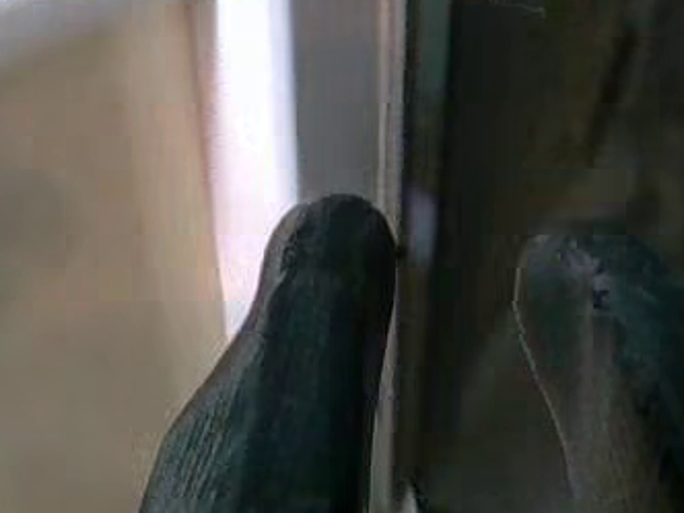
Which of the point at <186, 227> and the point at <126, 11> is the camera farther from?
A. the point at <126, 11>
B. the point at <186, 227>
B

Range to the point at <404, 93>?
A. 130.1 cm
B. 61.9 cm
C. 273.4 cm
B

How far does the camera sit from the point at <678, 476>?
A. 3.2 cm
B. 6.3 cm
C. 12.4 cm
B

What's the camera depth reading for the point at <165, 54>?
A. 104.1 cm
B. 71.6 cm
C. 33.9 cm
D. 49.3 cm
D

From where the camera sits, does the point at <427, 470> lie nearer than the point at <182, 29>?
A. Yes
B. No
B

